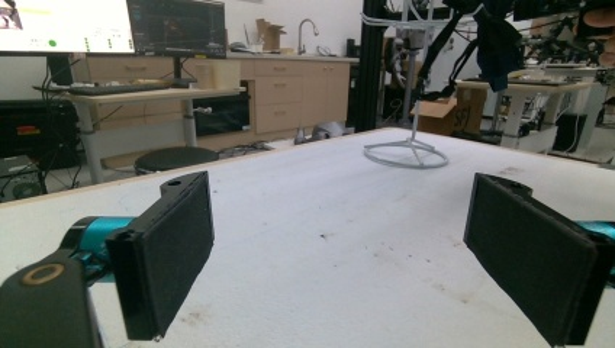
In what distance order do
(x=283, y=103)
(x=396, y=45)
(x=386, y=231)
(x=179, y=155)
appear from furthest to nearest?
(x=396, y=45)
(x=283, y=103)
(x=179, y=155)
(x=386, y=231)

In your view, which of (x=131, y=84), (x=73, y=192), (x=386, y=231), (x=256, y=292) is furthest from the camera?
(x=131, y=84)

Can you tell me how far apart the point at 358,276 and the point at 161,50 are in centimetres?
188.6

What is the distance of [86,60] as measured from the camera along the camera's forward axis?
6.800 ft

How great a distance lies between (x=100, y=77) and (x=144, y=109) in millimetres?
336

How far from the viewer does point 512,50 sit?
0.397 m

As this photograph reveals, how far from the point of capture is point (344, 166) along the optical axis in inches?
18.49

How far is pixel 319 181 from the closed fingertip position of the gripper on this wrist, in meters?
0.294

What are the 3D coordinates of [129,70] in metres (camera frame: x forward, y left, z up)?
(2.235, 1.270, 0.739)

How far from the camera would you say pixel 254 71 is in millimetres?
2881

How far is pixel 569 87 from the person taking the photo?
1.828 metres

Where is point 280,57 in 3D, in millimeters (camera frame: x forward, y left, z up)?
(3008, 258, 1113)

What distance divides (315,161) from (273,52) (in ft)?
9.508

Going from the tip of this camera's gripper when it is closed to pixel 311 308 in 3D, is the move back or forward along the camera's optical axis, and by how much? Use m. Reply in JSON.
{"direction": "forward", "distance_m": 0.085}

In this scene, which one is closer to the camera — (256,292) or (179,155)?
(256,292)

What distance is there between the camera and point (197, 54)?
73.10 inches

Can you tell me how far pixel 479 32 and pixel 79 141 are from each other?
256.8 centimetres

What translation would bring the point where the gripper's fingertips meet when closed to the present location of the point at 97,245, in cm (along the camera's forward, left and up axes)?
(-4.4, 5.6, -0.9)

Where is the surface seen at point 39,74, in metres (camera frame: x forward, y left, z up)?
(2.289, 1.962, 0.726)

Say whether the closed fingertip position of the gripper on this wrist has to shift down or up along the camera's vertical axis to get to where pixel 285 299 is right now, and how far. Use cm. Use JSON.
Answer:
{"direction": "down", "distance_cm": 7.5}

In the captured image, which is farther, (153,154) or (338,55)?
(338,55)

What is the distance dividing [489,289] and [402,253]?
6.5cm

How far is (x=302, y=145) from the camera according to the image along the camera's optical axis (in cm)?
57.9

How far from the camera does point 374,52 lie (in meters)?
1.447

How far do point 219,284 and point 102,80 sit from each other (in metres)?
2.462

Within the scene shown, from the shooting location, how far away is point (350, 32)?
3.810 m

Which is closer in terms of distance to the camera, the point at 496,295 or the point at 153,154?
the point at 496,295
